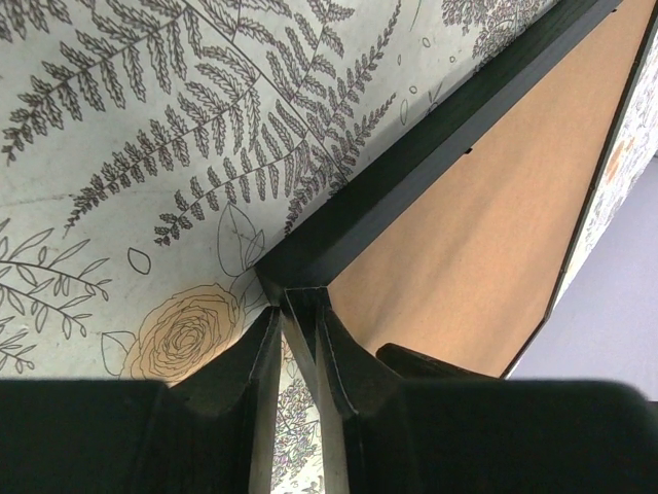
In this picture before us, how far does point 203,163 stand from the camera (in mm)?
107

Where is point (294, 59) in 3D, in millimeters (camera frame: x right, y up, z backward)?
(-9, 48, -114)

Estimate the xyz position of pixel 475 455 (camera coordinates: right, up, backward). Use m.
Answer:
(0.010, -0.014, -0.031)

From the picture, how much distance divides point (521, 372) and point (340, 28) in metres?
0.732

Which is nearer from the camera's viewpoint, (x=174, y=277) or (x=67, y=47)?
(x=67, y=47)

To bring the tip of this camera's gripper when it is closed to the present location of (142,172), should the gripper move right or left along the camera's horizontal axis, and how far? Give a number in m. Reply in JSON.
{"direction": "left", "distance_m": 0.031}

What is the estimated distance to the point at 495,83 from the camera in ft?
0.598

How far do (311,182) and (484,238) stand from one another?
0.149 m

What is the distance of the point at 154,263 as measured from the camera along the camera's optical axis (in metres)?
0.109

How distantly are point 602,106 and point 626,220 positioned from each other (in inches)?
20.97

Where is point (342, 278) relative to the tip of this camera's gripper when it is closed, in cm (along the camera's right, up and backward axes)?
(1.5, 0.9, -1.2)

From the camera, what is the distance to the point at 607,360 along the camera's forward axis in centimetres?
69.3

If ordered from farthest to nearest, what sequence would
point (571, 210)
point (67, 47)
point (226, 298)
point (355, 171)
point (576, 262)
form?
point (576, 262)
point (571, 210)
point (355, 171)
point (226, 298)
point (67, 47)

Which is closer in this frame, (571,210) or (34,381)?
(34,381)

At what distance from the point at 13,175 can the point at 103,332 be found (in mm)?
45

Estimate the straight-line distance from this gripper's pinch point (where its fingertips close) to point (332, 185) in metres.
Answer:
0.042

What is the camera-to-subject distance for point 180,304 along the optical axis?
122mm

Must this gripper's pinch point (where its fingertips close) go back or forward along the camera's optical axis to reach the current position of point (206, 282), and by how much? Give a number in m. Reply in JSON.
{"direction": "back", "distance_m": 0.023}

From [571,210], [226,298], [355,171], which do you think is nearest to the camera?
[226,298]

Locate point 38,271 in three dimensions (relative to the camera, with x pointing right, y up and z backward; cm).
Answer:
(-6.0, -0.5, -8.8)

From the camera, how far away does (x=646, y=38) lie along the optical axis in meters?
0.317

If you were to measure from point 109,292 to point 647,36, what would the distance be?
377 mm

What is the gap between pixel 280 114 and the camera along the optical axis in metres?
0.119

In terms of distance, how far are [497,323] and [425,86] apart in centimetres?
25.3

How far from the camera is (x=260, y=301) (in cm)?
14.8

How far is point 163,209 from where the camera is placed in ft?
0.343
